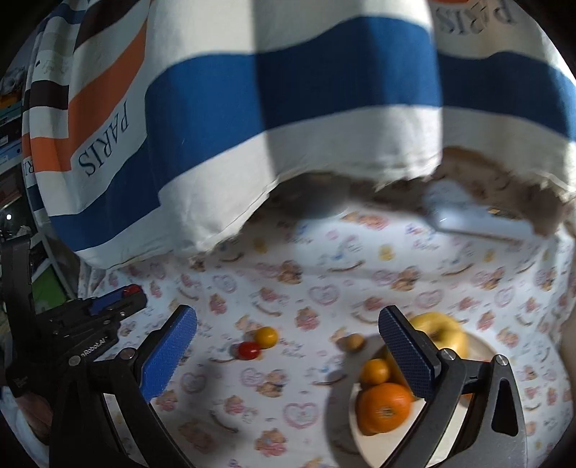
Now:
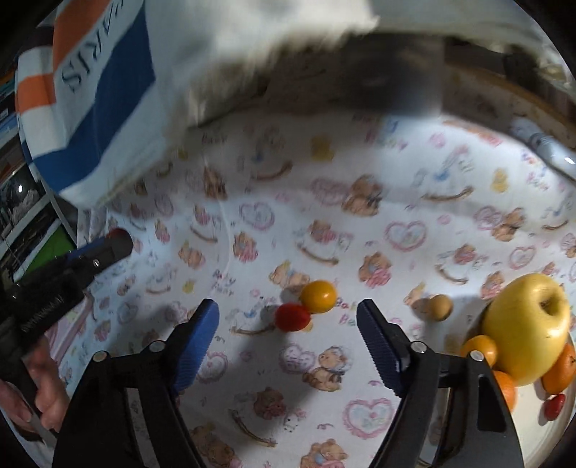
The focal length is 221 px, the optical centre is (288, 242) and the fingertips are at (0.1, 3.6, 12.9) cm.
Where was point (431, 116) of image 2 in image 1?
[333, 215]
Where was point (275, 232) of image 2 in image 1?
[237, 294]
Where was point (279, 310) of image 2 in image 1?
[240, 346]
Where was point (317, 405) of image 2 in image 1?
[266, 406]
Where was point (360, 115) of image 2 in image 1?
[282, 222]
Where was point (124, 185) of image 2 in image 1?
[135, 260]
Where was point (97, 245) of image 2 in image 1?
[118, 299]
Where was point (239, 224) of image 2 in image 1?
[213, 288]
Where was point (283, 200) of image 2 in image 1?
[241, 274]
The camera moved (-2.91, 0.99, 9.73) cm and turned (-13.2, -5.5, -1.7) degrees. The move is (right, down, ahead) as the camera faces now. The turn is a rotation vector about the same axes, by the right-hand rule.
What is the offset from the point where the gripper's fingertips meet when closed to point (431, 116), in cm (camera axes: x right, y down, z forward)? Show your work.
In image 1: (333, 215)
Lens distortion: too large to triangulate
Estimated depth ~ 10.9 cm
Right of the camera ~ 9.8 cm
Down from the camera ~ -8.6 cm
From the fingertips = (right, down, depth) - fingertips = (9.8, -8.6, 10.9) - (0.1, 3.6, 12.9) = (9.7, -12.2, -2.0) cm
Is that point where the fingertips would close? no
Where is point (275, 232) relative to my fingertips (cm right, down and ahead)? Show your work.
In image 1: (237, 294)
Lens distortion: too large to triangulate
Estimated depth ~ 20.8 cm
Right of the camera = (x - centre x) * depth / focal length = (275 - 288) * 20.8 / 221 = -1.2 cm
Down from the camera = (y - centre y) * depth / focal length = (232 - 242) * 20.8 / 221 = -0.9 cm
From the fingertips = (right, down, depth) - fingertips = (-1.2, -0.9, 20.8) - (0.1, 3.6, 12.9) = (-1.3, -4.5, 7.9) cm
Is that point where the fingertips would close? no
